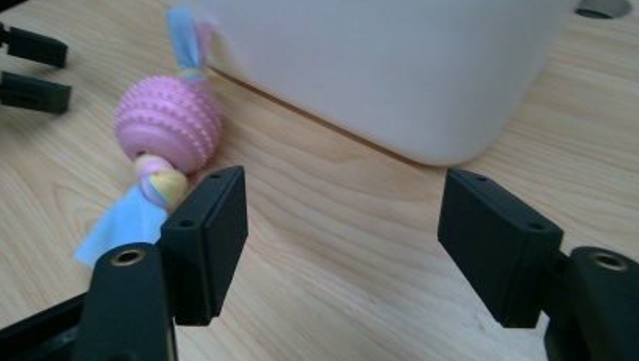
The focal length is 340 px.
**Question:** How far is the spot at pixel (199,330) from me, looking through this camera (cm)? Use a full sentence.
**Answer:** Along the camera's viewing axis, the spot at pixel (199,330) is 15.6cm out.

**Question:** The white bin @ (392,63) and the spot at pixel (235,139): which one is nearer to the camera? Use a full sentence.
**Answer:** Comparing the white bin @ (392,63) and the spot at pixel (235,139), the smaller distance from the camera belongs to the white bin @ (392,63).

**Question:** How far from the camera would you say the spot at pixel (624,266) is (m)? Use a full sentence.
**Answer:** In this image, the depth of the spot at pixel (624,266) is roughly 0.064m.

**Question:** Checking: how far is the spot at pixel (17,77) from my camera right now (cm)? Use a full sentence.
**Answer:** The camera is separated from the spot at pixel (17,77) by 23.6cm.

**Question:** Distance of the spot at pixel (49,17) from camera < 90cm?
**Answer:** Yes.

